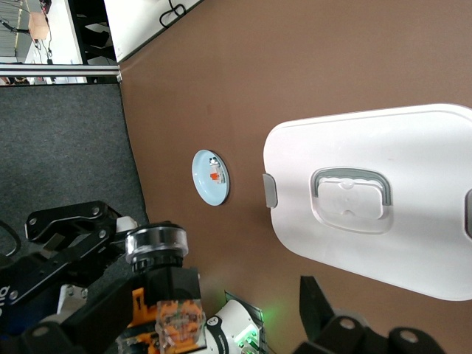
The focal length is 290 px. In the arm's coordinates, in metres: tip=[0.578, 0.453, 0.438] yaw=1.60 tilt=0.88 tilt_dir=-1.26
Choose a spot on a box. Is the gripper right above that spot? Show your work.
Box: at (428, 147)
Where the gripper would land: (408, 173)
Gap right in the image ≈ 0.015 m
Gap up in the image ≈ 0.035 m
Image right, in the arm's axes = (cos(yaw), sin(yaw)) = (cos(1.60), sin(1.60)) = (-0.029, 1.000)
Image up, in the arm's axes = (-sin(yaw), cos(yaw)) = (-1.000, -0.029)
Move = gap right · image right + gap up · image up = 0.015 · (-0.029, 1.000) + 0.035 · (-1.000, -0.029) = (-0.035, 0.014) m
Goal = tip + move = (0.578, 0.453) + (-0.035, 0.014) = (0.543, 0.467) m
Length of the move = √((-0.035)² + 0.014²) = 0.038 m
Lined up (within 0.02 m)? 0.038 ≥ 0.02, so no
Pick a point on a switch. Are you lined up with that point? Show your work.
Switch: at (166, 291)
Where the gripper would land: (408, 173)
Gap right in the image ≈ -0.021 m
Gap up in the image ≈ -0.007 m
Image right, in the arm's axes = (cos(yaw), sin(yaw)) = (cos(1.60), sin(1.60)) = (-0.029, 1.000)
Image up, in the arm's axes = (-sin(yaw), cos(yaw)) = (-1.000, -0.029)
Move = gap right · image right + gap up · image up = -0.021 · (-0.029, 1.000) + (-0.007) · (-1.000, -0.029) = (0.008, -0.021) m
Goal = tip + move = (0.578, 0.453) + (0.008, -0.021) = (0.586, 0.432) m
Length of the move = √(0.008² + (-0.021)²) = 0.022 m
Lined up (within 0.02 m)? 0.022 ≥ 0.02, so no
